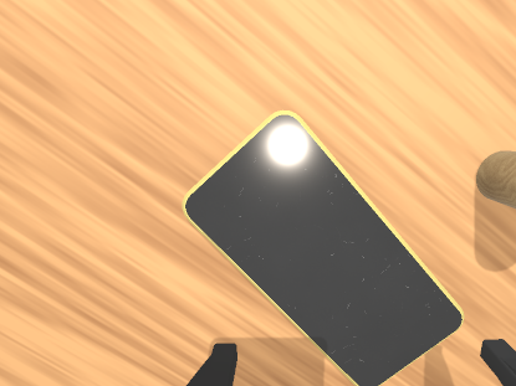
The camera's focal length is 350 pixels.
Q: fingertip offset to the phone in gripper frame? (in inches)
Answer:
0.4 inches to the left; 0.9 inches up; 1.8 inches forward
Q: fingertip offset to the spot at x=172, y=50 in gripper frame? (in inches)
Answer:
3.1 inches to the left; 4.6 inches up; 2.1 inches forward
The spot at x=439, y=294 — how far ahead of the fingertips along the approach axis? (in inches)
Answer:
Around 1.8 inches
